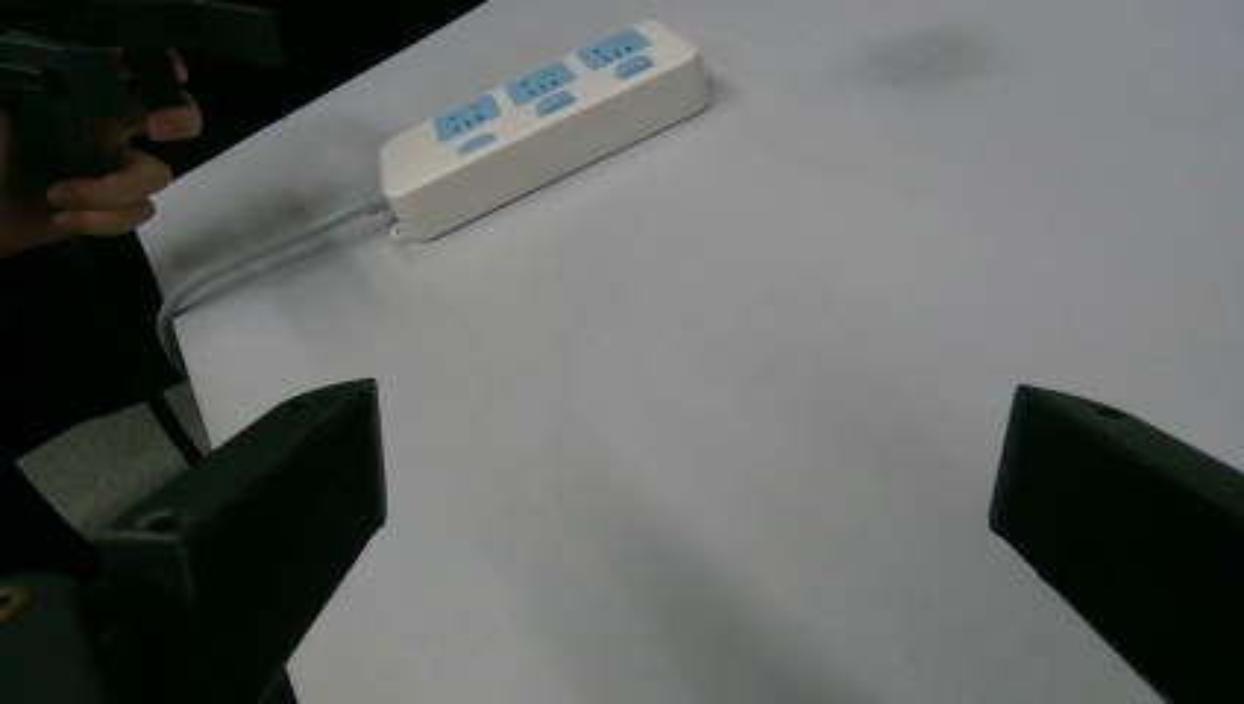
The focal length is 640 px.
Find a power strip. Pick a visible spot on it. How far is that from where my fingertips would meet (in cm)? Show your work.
Where the fingertips would meet: at (671, 388), depth ≈ 11.2 cm
Power strip: at (541, 121), depth ≈ 29.6 cm
Ahead = object depth - fingertip depth = 29.6 - 11.2 = 18.4 cm
Right of the fingertips ≈ -4.6 cm
Down from the fingertips ≈ -11.3 cm
Straight-line distance = sqrt(ahead^2 + right^2 + down^2) = sqrt(18.4^2 + (-4.6)^2 + (-11.3)^2) = 22.1 cm
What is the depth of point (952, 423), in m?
0.165
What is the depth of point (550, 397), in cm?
21.7
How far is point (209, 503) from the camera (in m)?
0.064
